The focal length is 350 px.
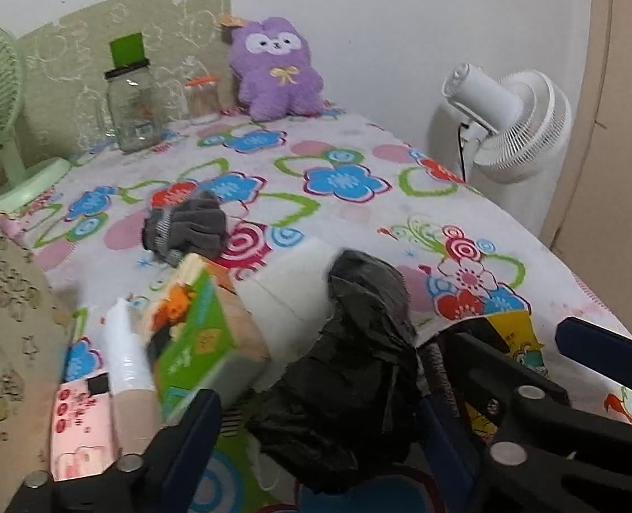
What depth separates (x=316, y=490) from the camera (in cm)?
9.3

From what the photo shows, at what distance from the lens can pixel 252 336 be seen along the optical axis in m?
0.138

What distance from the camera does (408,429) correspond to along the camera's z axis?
0.100 m

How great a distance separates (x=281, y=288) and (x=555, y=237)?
1307 millimetres

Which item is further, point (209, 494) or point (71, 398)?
point (71, 398)

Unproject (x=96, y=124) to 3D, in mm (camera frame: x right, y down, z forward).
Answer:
(-415, -270, 532)

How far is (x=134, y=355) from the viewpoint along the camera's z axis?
154mm

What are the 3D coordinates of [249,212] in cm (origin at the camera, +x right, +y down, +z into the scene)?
(-5.6, -3.8, 28.9)

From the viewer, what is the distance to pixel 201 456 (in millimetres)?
81

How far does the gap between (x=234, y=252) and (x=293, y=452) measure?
0.173m

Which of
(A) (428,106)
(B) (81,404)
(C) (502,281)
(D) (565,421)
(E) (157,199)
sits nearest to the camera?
(D) (565,421)

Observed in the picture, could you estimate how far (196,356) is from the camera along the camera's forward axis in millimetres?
132

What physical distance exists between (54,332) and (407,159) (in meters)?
0.372

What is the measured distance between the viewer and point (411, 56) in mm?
671

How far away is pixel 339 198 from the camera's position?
30.2cm

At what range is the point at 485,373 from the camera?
3.56 inches

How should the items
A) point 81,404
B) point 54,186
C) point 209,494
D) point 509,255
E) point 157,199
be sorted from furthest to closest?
point 54,186, point 157,199, point 509,255, point 81,404, point 209,494

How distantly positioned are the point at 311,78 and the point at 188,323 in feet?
1.625

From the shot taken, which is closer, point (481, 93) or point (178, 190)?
point (178, 190)

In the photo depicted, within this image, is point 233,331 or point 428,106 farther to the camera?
point 428,106

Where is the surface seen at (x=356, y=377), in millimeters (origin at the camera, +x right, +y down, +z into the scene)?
(13, 38, 105)

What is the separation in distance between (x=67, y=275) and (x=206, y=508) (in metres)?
0.231

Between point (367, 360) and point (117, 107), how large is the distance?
514 mm
